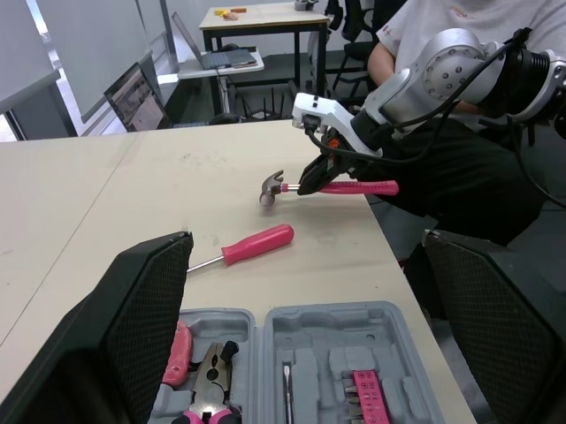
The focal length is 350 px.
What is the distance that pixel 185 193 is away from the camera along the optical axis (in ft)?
1.734

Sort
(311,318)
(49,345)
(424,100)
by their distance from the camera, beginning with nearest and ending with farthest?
(49,345) < (311,318) < (424,100)

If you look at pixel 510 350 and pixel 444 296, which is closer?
pixel 510 350

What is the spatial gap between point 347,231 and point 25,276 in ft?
1.266

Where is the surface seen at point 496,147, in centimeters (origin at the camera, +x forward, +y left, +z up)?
(81.8, -50.5, 15.6)

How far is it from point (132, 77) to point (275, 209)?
926mm

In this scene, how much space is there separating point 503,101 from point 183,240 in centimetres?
36.3

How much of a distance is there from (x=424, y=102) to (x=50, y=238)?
0.491m

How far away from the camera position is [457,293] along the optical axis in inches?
3.35

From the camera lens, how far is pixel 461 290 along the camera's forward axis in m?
0.084

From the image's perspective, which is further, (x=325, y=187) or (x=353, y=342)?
(x=325, y=187)

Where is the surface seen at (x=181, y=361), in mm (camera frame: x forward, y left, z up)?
(278, 82, -120)

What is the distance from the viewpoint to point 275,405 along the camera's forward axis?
24.7 centimetres

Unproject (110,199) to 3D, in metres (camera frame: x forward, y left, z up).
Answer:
(0.534, 0.266, 0.021)

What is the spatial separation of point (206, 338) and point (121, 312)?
264 mm

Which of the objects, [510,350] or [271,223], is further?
[271,223]

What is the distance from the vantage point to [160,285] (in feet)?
0.254

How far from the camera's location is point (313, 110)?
1.277 ft

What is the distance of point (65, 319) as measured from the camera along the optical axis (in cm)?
6.1

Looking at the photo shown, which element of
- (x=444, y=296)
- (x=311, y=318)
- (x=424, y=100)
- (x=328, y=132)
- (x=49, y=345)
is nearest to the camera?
(x=49, y=345)

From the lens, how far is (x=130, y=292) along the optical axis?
0.213ft

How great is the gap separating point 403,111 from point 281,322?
0.826 feet

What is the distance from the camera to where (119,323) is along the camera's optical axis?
0.060 m
